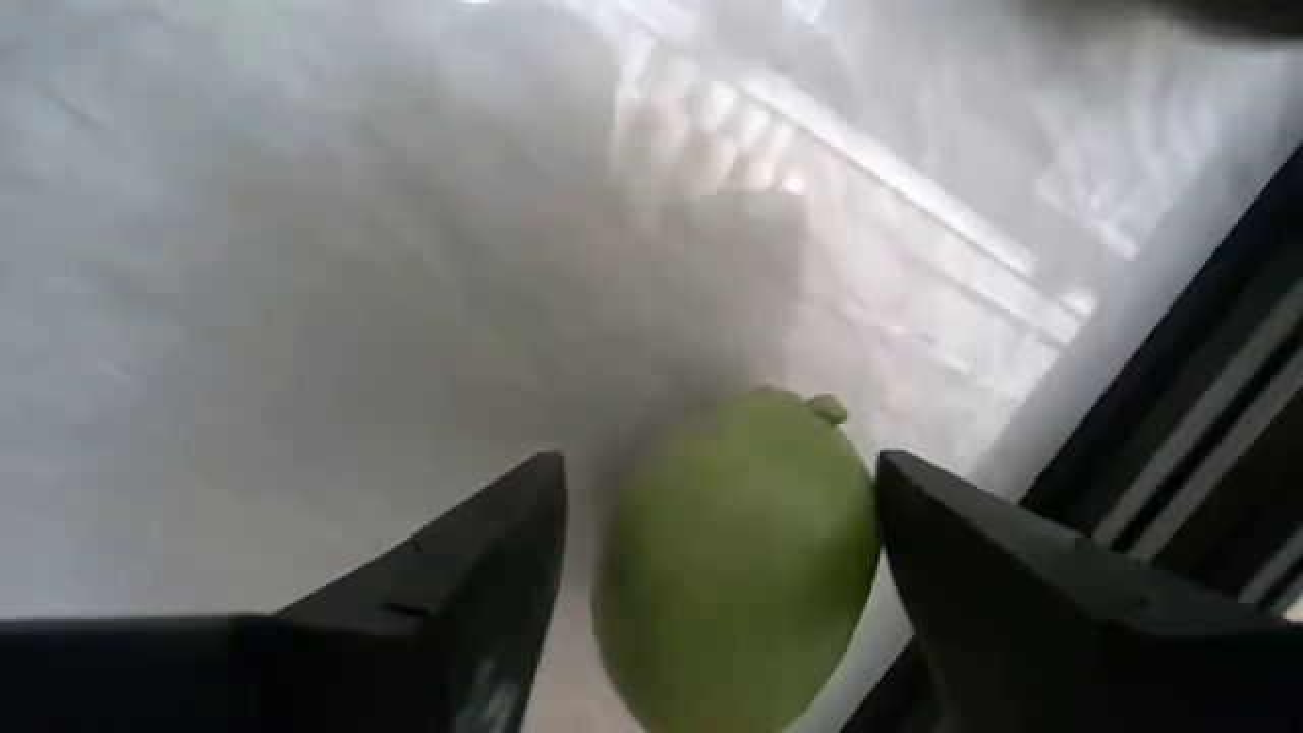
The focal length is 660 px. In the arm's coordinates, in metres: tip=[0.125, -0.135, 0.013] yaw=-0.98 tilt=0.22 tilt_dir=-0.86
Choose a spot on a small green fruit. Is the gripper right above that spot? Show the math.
Small green fruit: pixel (740, 558)
Spot straight below the gripper: (720, 481)
Error right in the picture ~ -0.002 m
Error up in the picture ~ -0.003 m
Picture right, in the arm's axes = (cos(yaw), sin(yaw)) = (cos(-0.98), sin(-0.98)) = (0.557, -0.830)
Picture up, in the arm's axes = (-sin(yaw), cos(yaw)) = (0.830, 0.557)
Move = error right * picture right + error up * picture up = -0.002 * (0.557, -0.830) + (-0.003) * (0.830, 0.557) = (-0.004, 0.000) m
Target = tip + move = (0.125, -0.135) + (-0.004, 0.000) = (0.121, -0.135) m
Length of the move = sqrt((-0.004)**2 + 0.000**2) = 0.004 m
Lined up (within 0.02 m)? 0.004 < 0.02, so yes
